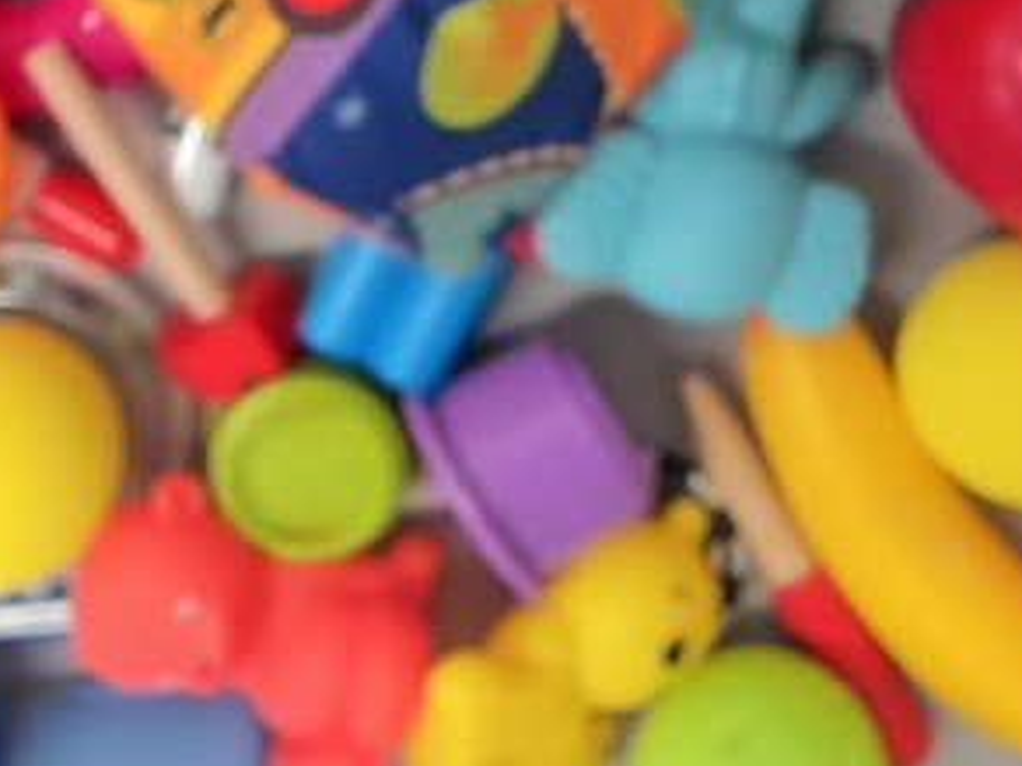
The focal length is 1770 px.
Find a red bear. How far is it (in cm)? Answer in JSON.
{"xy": [246, 631], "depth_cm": 40.6}
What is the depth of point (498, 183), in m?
0.356
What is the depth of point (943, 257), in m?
0.424
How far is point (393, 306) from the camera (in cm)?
39.7
